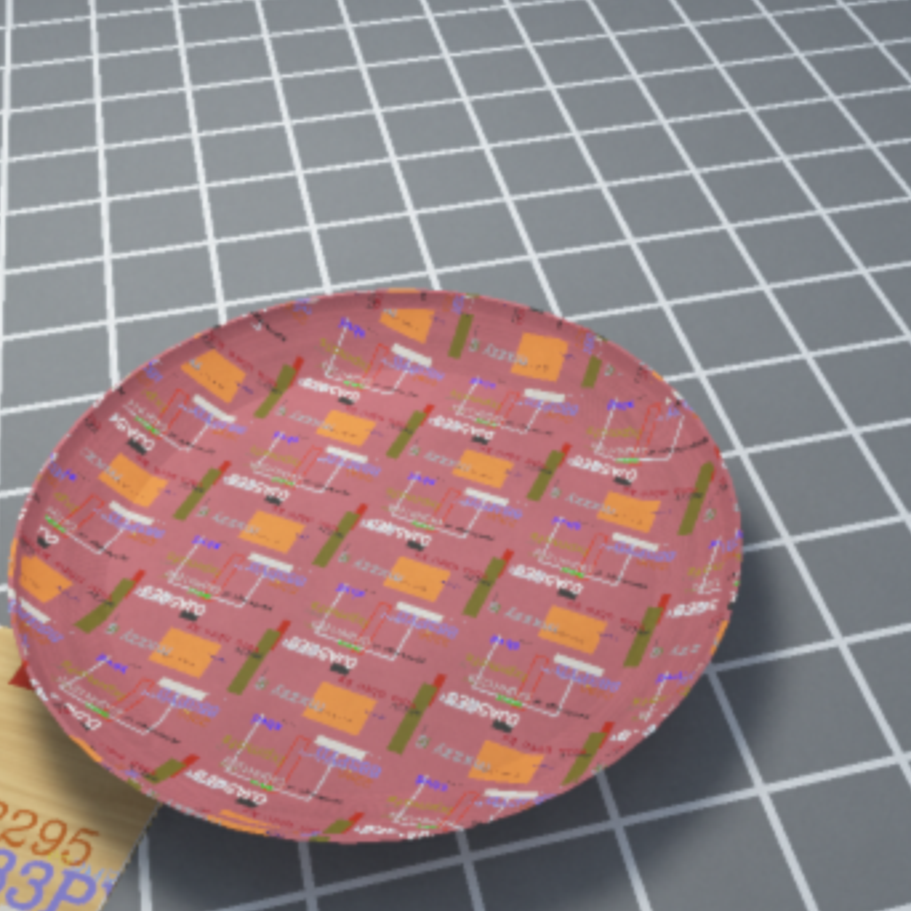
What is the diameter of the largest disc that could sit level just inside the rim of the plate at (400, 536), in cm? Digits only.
23.9
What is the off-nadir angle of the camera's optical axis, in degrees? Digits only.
45
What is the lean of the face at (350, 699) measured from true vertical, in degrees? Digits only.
90
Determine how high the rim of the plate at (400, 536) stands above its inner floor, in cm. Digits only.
2.0
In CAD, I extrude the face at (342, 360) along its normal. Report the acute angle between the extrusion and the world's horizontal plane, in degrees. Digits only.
61
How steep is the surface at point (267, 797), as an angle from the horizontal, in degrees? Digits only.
31
